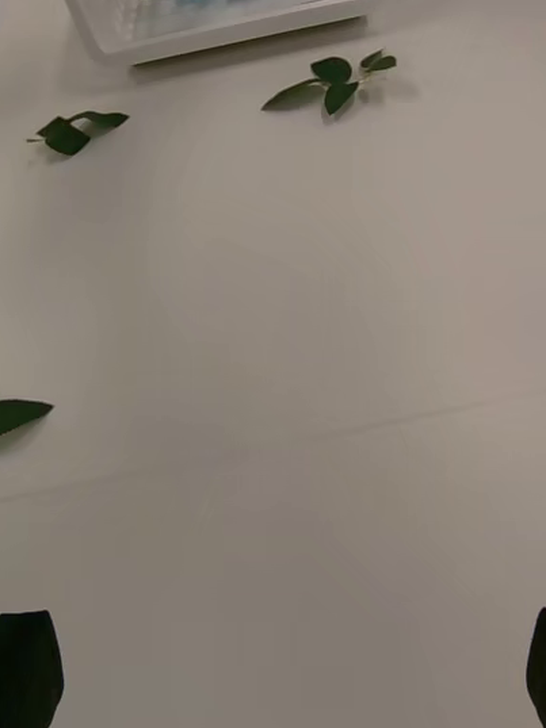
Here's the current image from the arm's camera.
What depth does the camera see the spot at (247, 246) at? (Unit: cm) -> The spot at (247, 246) sits about 49.3 cm away.
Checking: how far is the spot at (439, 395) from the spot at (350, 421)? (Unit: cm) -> That's roughly 6.8 cm.
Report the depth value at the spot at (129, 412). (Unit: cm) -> Approximately 43.2 cm.
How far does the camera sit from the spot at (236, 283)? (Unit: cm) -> 47.5 cm or so.
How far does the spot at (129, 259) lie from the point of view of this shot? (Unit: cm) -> I'd say 51.6 cm.
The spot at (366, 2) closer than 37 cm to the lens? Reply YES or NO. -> NO
